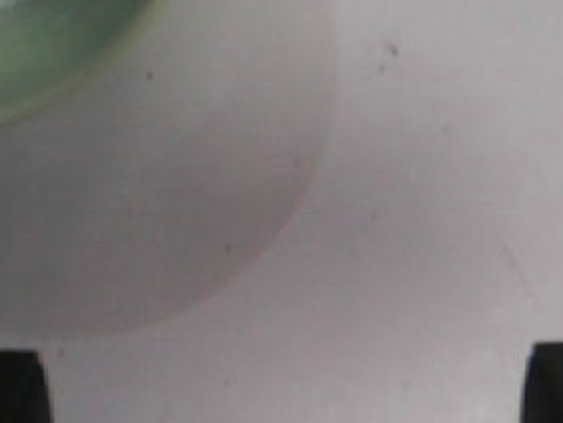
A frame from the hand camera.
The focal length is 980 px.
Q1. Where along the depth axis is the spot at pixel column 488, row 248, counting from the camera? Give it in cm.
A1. about 24.6 centimetres

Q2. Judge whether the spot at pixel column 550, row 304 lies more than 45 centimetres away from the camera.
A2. nope

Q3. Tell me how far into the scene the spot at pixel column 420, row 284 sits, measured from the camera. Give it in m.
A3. about 0.246 metres

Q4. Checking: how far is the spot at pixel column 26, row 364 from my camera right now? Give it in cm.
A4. about 10.6 centimetres

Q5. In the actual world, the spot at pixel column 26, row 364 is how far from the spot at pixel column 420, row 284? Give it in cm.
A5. about 15.2 centimetres

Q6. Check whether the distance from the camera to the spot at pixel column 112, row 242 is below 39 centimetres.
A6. yep

